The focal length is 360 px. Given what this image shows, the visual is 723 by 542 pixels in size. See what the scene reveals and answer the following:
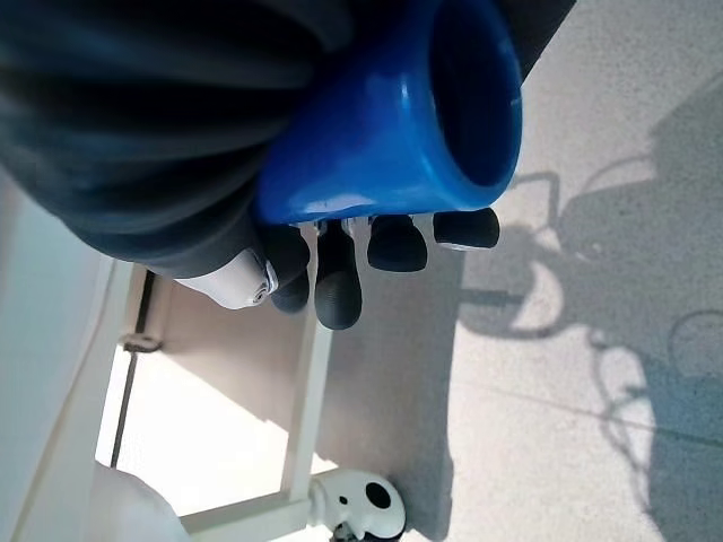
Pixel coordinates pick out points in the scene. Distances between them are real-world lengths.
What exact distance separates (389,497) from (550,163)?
54.0 cm

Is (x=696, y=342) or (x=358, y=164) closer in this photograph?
(x=358, y=164)

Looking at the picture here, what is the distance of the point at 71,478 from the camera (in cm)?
20.9

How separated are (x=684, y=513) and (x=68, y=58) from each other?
1.788 ft

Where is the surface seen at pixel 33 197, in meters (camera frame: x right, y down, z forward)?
(-0.053, -0.016, 0.060)

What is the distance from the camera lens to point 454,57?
0.07m

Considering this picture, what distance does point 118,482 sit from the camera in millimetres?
293

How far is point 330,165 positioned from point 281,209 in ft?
0.08

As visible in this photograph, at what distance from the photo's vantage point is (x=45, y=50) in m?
0.04

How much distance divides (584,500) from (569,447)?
0.06 metres

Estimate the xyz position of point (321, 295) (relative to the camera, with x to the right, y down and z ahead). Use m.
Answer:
(-0.009, 0.002, 0.129)

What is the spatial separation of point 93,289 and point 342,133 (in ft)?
0.64

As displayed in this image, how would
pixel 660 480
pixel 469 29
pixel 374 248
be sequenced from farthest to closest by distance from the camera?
pixel 660 480
pixel 374 248
pixel 469 29

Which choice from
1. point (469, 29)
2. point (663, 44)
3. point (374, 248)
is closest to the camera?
point (469, 29)

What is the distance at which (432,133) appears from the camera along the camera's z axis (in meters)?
0.06

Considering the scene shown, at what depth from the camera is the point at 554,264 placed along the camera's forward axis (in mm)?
483

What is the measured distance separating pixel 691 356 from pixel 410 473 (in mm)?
391

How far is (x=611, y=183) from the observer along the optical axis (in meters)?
0.45

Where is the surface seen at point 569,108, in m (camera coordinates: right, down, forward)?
(0.308, -0.246, 0.492)

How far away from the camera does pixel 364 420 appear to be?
636mm

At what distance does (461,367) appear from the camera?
0.54 metres
